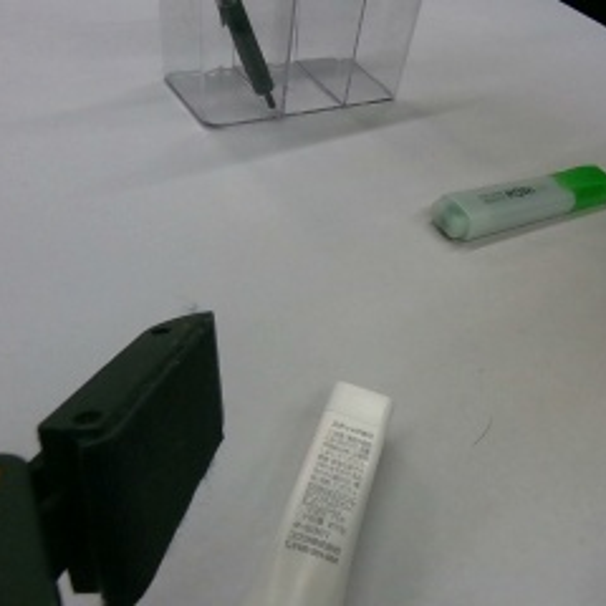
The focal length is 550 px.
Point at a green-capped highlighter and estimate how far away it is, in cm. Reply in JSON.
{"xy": [475, 213], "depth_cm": 25.3}
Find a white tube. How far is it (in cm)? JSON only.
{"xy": [306, 564], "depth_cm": 12.7}
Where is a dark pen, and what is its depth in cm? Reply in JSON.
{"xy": [241, 29], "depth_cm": 24.8}
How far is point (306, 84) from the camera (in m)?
0.292
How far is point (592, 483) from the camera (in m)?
0.185
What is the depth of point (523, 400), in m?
0.203
